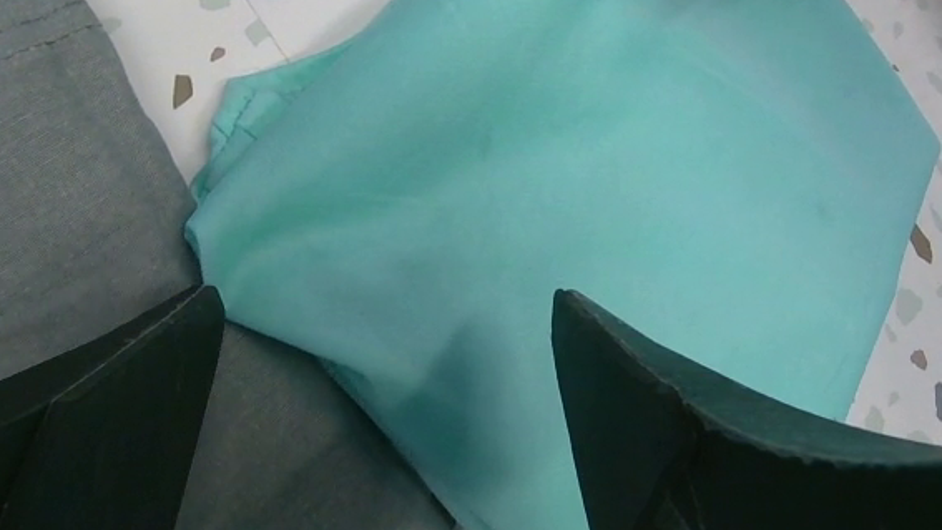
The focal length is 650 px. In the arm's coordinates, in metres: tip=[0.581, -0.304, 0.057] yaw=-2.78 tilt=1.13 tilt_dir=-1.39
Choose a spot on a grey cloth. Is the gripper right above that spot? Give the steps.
Grey cloth: pixel (35, 203)
Going straight down, the gripper lands at: (365, 308)
Error right in the image ≈ -0.076 m
Error up in the image ≈ 0.020 m
Image right, in the arm's axes = (cos(yaw), sin(yaw)) = (cos(-2.78), sin(-2.78)) = (-0.935, -0.354)
Image up, in the arm's axes = (-sin(yaw), cos(yaw)) = (0.354, -0.935)
Move = error right · image right + error up · image up = -0.076 · (-0.935, -0.354) + 0.020 · (0.354, -0.935) = (0.078, 0.008) m
Target = tip + move = (0.581, -0.304) + (0.078, 0.008) = (0.659, -0.296) m
Length of the move = √(0.078² + 0.008²) = 0.078 m
Lined up (within 0.02 m)? 0.078 ≥ 0.02, so no
